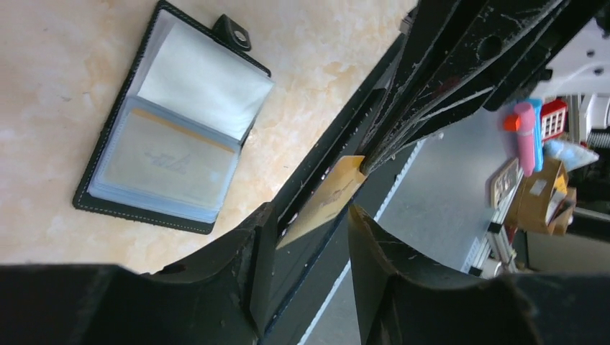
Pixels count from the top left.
- With respect to the gripper, is the card holder at (155, 181) located on the left or on the right?
- From what I can see, left.
- how far forward along the approach axis is the card holder at (155, 181) relative to the finger tips
- 6.1 centimetres from the fingertips.
